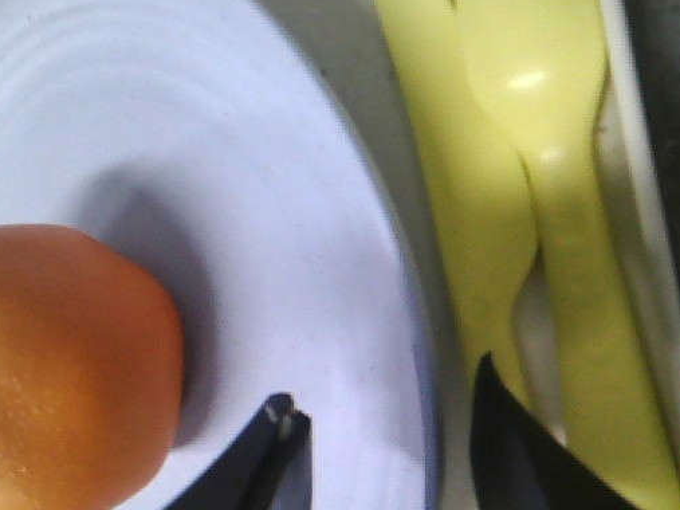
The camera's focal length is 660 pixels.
**Starting at the middle of the photo, does the path to the plate at (x=132, y=105) head towards or away from the left border?
A: towards
B: away from**
A

**In a left-right flipped copy of this image, is the gripper to the left or right of the orange at (x=66, y=354)?
A: right
B: left**
B

